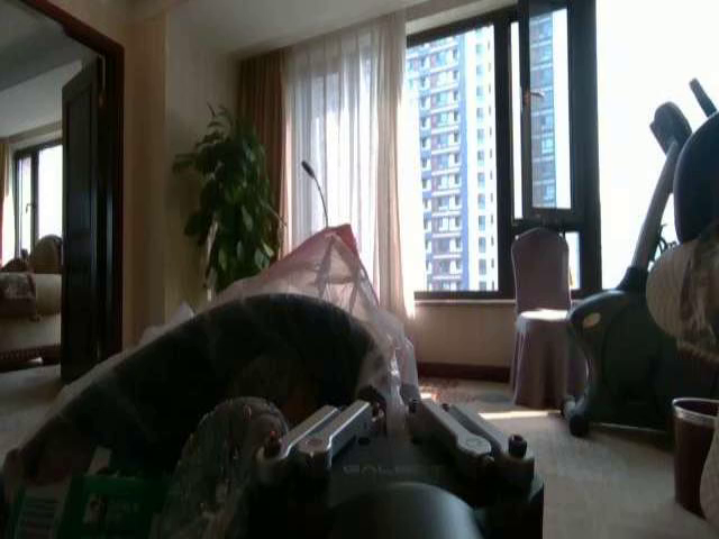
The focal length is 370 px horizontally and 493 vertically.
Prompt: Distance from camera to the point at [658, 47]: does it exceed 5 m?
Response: No

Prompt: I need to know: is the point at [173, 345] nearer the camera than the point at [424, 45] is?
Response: Yes

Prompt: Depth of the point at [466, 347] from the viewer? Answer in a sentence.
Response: The depth is 2.92 m.

